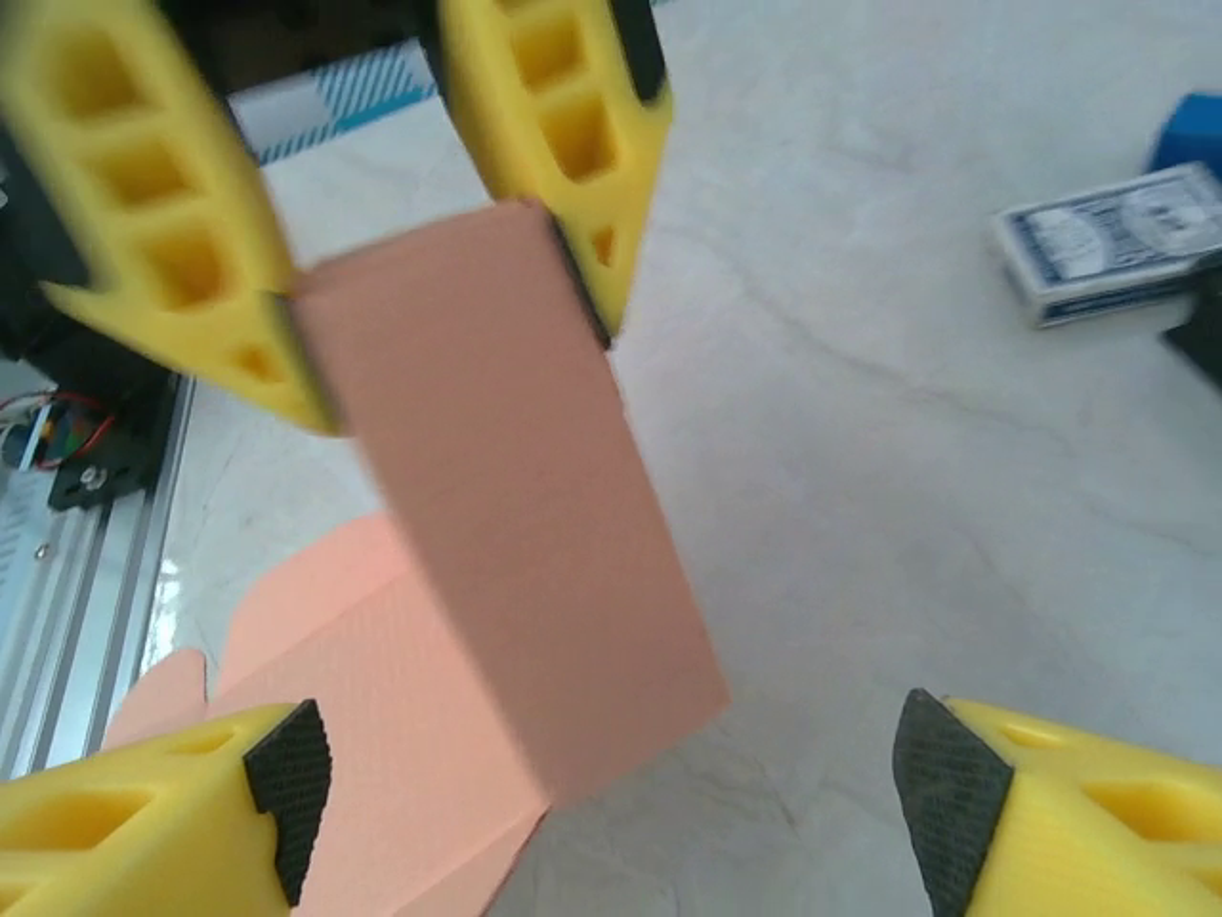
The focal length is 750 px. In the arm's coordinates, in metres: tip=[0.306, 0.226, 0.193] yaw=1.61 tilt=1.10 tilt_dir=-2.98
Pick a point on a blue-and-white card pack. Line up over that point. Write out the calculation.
Blue-and-white card pack: at (1117, 237)
Going straight down, the gripper lands at: (745, 904)
Offset right in the image ~ 0.195 m
Offset up in the image ~ 0.250 m
Image right, in the arm's axes = (cos(yaw), sin(yaw)) = (cos(1.61), sin(1.61)) = (-0.039, 0.999)
Image up, in the arm's axes = (-sin(yaw), cos(yaw)) = (-0.999, -0.039)
Move = offset right * image right + offset up * image up = 0.195 * (-0.039, 0.999) + 0.250 * (-0.999, -0.039) = (-0.257, 0.185) m
Goal = tip + move = (0.306, 0.226) + (-0.257, 0.185) = (0.049, 0.411) m
Length of the move = sqrt((-0.257)**2 + 0.185**2) = 0.317 m
Lined up already (within 0.02 m)? 0.317 >= 0.02, so no
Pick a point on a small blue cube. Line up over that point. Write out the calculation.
Small blue cube: at (1188, 134)
Going straight down, the gripper lands at: (745, 904)
Offset right in the image ~ 0.238 m
Offset up in the image ~ 0.295 m
Image right, in the arm's axes = (cos(yaw), sin(yaw)) = (cos(1.61), sin(1.61)) = (-0.039, 0.999)
Image up, in the arm's axes = (-sin(yaw), cos(yaw)) = (-0.999, -0.039)
Move = offset right * image right + offset up * image up = 0.238 * (-0.039, 0.999) + 0.295 * (-0.999, -0.039) = (-0.304, 0.226) m
Goal = tip + move = (0.306, 0.226) + (-0.304, 0.226) = (0.002, 0.452) m
Length of the move = sqrt((-0.304)**2 + 0.226**2) = 0.379 m
Lined up already (within 0.02 m)? 0.379 >= 0.02, so no
